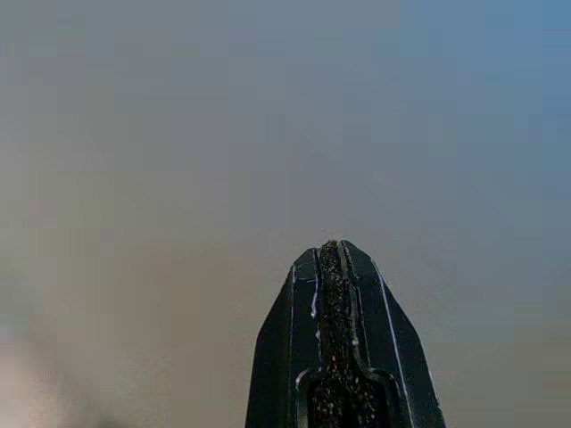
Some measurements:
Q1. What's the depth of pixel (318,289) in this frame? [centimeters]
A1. Estimated at 8.2 cm.

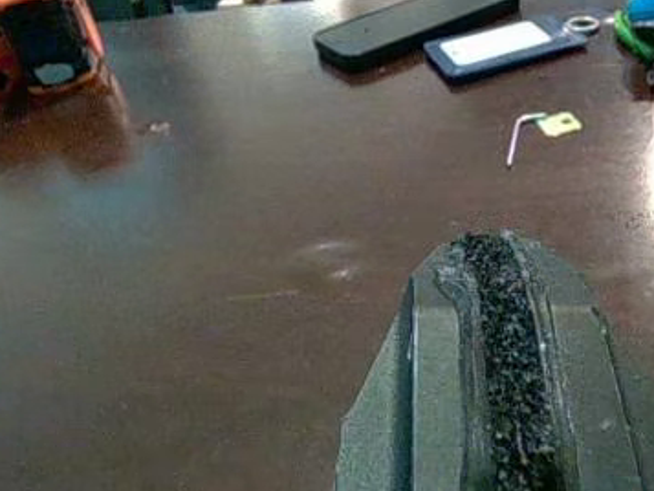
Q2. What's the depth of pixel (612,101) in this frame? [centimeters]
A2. Estimated at 42.9 cm.

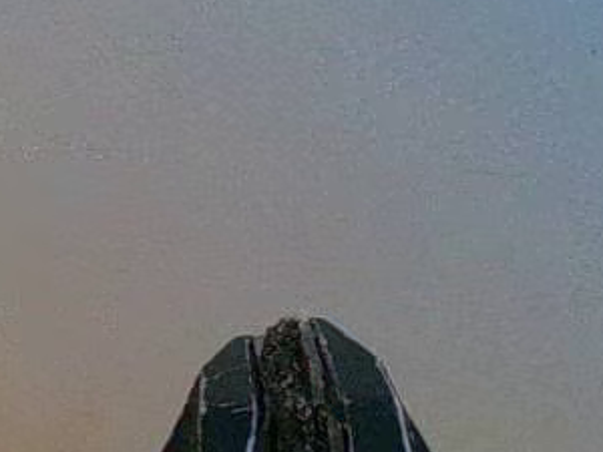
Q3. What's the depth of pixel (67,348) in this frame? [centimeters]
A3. Estimated at 25.7 cm.

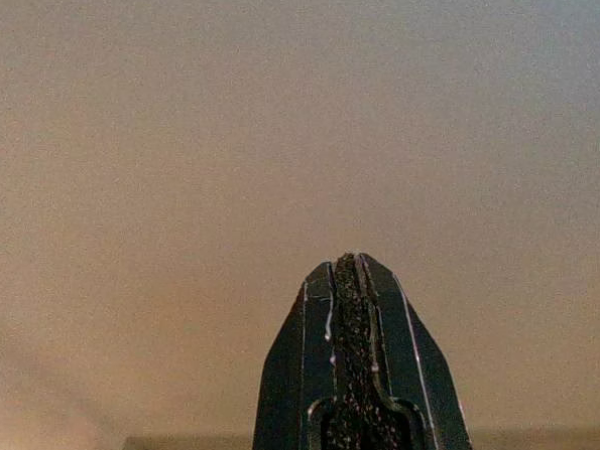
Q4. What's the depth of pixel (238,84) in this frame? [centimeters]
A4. Estimated at 28.8 cm.

